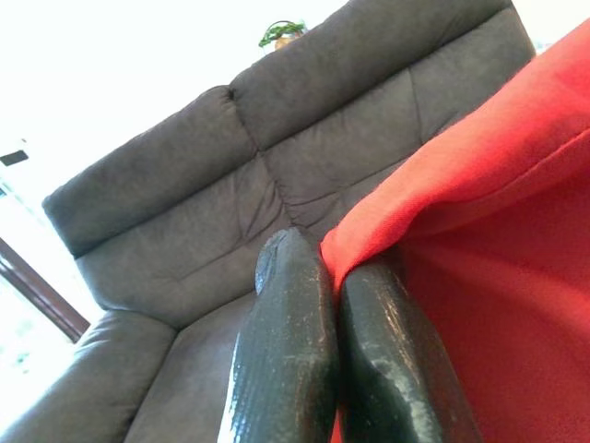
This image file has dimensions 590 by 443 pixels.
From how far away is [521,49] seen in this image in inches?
34.60

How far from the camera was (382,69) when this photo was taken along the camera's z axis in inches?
35.19

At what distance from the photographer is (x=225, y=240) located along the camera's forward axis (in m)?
1.008

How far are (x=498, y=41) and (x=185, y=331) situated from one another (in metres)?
1.064

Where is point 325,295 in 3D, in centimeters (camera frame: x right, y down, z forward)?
(0.5, 1.3, 6.3)

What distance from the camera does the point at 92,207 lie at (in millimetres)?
1038

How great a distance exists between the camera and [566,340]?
90 mm

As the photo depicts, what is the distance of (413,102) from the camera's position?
89.4cm

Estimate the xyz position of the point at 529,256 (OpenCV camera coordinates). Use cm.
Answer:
(5.7, 0.9, 9.1)

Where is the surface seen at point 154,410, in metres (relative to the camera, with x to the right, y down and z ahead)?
(-0.303, 0.407, 0.796)

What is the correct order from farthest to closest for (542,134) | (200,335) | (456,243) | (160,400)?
1. (200,335)
2. (160,400)
3. (456,243)
4. (542,134)

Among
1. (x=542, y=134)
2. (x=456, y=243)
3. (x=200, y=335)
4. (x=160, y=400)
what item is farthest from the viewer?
(x=200, y=335)

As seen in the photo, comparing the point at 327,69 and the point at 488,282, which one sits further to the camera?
the point at 327,69

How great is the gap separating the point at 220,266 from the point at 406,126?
0.594m

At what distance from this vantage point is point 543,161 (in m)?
0.067

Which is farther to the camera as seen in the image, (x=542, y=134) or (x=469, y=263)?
(x=469, y=263)

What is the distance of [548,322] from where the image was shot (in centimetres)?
9.0

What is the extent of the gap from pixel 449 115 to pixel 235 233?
1.999 ft

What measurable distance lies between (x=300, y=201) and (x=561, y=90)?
0.912 m

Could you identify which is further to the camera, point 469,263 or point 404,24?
point 404,24

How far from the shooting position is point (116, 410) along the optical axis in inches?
32.07

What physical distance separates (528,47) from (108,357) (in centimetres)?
126.2

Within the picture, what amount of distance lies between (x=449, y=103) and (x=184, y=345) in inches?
34.26
